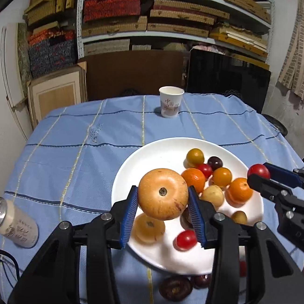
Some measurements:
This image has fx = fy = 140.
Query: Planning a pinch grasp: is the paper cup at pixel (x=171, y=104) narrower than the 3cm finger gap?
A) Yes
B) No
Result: B
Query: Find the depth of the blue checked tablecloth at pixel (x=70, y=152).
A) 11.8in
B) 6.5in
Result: A
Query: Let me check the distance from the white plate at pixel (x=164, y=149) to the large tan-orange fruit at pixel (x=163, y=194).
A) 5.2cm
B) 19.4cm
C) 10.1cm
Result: B
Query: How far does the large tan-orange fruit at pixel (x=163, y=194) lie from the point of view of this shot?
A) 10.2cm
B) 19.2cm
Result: A
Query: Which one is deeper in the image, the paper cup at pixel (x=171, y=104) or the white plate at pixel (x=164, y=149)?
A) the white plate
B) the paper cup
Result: B
